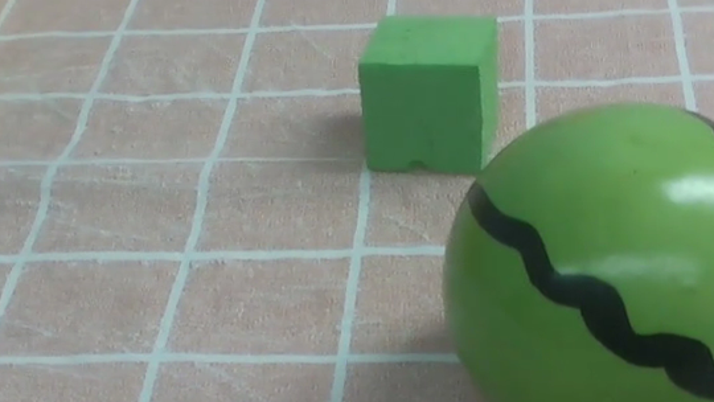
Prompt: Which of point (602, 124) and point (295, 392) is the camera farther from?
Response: point (295, 392)

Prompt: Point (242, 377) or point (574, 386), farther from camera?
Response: point (242, 377)

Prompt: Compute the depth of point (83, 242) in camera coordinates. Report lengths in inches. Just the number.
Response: 13.9

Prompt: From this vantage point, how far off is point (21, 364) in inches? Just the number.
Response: 12.5

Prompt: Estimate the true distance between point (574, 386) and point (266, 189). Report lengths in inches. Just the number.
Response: 6.0

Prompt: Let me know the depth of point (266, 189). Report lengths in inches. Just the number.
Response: 14.3

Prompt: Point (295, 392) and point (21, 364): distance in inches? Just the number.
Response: 3.0

